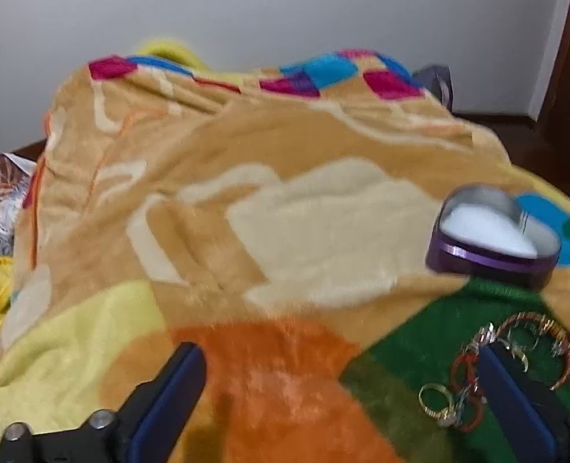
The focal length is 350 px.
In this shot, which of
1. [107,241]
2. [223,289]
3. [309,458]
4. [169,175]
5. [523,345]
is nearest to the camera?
[309,458]

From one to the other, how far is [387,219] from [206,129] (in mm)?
213

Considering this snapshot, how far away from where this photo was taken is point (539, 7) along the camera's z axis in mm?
1265

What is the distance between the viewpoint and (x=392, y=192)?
12.13 inches

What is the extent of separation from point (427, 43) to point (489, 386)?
1707 mm

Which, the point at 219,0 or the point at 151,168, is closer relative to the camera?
the point at 151,168

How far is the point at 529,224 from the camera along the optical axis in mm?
229

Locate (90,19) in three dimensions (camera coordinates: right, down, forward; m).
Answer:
(-0.790, -0.813, 1.030)

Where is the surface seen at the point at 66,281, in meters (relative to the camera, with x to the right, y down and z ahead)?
(-0.186, 0.038, 0.252)

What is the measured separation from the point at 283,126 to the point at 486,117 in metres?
1.889

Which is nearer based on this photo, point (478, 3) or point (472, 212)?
point (472, 212)

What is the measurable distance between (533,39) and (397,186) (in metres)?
1.990

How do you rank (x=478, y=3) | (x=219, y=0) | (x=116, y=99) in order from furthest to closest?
(x=478, y=3) → (x=219, y=0) → (x=116, y=99)

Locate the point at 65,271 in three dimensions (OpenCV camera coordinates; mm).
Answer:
(-197, 32, 267)

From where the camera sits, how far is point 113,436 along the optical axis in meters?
0.065

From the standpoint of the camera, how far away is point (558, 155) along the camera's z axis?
60.38 inches

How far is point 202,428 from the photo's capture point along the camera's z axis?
12.3 cm

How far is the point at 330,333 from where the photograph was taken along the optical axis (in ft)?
0.641

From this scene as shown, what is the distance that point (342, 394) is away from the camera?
0.153 meters

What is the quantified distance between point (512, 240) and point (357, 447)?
0.193 metres

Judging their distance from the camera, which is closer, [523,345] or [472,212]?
[523,345]

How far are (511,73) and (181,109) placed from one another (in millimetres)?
1905

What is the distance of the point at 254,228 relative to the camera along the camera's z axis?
0.272 m
